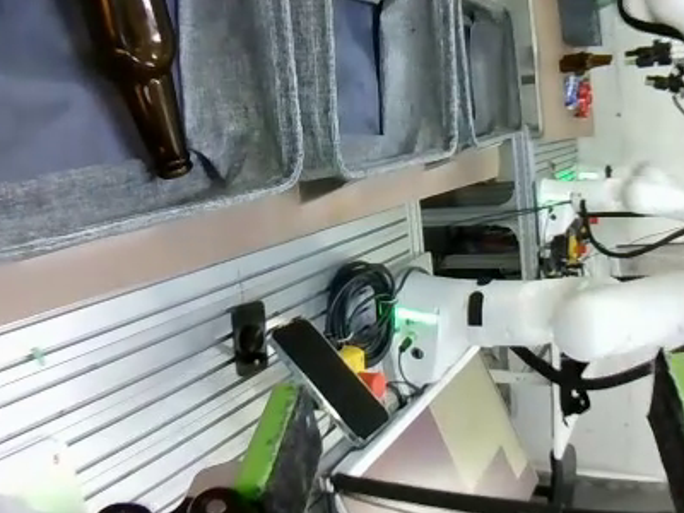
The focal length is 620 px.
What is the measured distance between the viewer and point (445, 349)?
102.9 centimetres

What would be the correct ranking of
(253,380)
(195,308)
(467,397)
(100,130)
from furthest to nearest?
1. (467,397)
2. (253,380)
3. (195,308)
4. (100,130)

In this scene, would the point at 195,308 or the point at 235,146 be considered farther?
the point at 195,308

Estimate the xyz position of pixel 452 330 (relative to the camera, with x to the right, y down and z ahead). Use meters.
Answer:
(0.181, 0.124, 1.008)

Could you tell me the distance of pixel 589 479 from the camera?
386.5 centimetres

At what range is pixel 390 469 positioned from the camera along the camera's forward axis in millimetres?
936

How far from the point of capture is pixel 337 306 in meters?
0.91

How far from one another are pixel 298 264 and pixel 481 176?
1.365 feet

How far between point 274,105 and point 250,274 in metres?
0.35

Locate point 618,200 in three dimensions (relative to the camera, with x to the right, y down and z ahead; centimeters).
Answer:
(91.7, -17.7, 191.6)

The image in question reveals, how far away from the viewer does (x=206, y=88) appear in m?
0.46

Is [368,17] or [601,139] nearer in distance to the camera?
[368,17]

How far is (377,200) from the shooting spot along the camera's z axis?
0.74 m

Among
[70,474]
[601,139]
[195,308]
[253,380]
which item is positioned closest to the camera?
[70,474]

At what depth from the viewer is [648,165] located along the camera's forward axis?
2001 millimetres

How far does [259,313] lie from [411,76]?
349 millimetres

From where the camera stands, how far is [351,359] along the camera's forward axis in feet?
2.82

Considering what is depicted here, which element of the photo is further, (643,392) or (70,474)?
(643,392)

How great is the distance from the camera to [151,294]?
2.071 feet

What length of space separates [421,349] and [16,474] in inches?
27.78

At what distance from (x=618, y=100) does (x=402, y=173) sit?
2.84 metres

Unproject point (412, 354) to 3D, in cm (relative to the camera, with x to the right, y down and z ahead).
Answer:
(12.0, 16.8, 104.1)

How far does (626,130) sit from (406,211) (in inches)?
101.10
